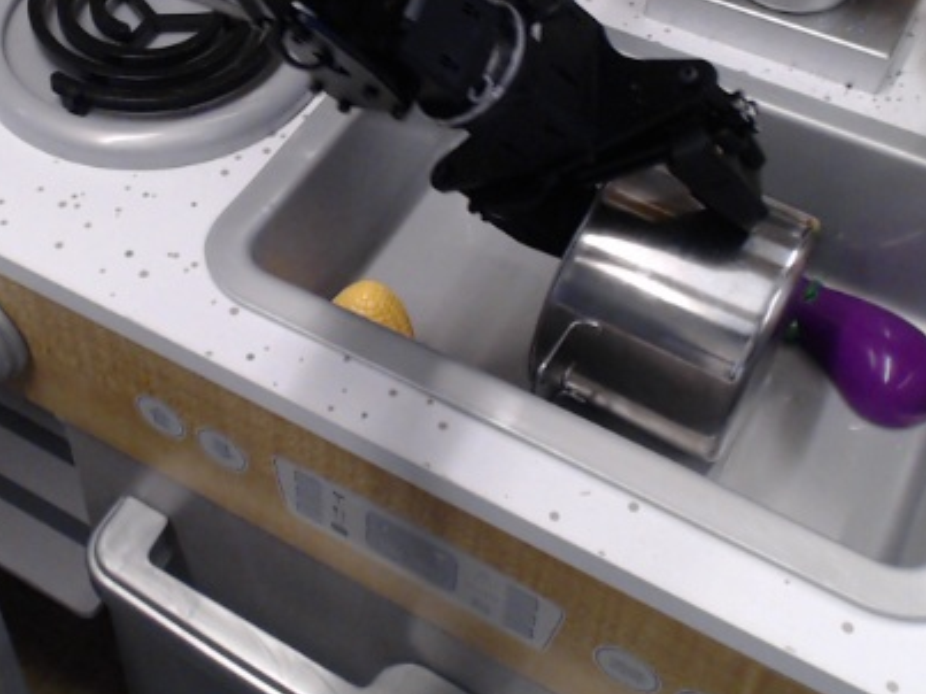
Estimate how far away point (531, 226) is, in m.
0.453
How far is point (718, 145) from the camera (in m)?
0.411
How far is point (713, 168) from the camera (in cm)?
41.3
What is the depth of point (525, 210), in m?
0.451
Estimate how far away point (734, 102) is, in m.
0.409
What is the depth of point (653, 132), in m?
0.426
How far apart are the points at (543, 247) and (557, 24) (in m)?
0.085
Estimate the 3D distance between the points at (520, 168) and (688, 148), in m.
0.052
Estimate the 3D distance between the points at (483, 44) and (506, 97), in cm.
1.6
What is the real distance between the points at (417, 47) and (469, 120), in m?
0.030
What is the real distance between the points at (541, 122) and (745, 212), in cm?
7.9
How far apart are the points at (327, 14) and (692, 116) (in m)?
0.121
